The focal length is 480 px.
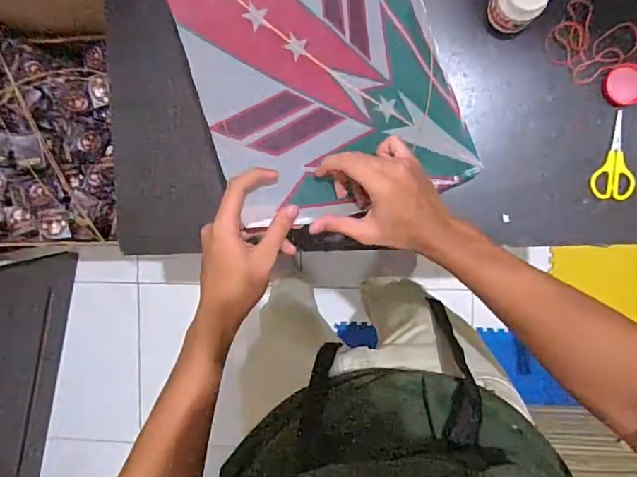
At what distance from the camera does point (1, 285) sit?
4.418 feet

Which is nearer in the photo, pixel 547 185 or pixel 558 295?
pixel 558 295

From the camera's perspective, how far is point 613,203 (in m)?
0.63

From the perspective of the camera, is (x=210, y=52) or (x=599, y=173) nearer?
(x=210, y=52)

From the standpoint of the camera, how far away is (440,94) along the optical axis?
61.6cm

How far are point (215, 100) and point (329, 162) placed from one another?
13.3 cm

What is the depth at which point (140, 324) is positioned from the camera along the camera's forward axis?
1.53 metres

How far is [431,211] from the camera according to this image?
1.556ft

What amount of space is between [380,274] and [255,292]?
0.86 metres

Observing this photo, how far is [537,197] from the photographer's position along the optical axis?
0.65 m

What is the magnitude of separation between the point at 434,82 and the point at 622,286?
394mm

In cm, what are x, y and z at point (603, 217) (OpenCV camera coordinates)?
(37.9, -2.9, 63.3)

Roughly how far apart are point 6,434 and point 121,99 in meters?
1.18

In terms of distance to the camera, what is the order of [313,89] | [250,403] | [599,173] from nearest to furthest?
[313,89] < [599,173] < [250,403]

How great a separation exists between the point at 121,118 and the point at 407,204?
464 millimetres

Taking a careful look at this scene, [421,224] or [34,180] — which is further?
[34,180]

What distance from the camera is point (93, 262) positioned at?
151.9 centimetres

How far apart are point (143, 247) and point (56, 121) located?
1.426ft

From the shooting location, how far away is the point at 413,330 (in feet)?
2.06

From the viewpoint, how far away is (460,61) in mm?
635

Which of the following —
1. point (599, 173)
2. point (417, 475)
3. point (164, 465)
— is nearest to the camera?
point (417, 475)

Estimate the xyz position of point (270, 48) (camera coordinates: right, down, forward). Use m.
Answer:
(-0.054, -0.213, 0.524)

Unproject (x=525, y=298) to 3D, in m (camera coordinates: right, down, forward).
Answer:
(0.188, 0.054, 0.438)
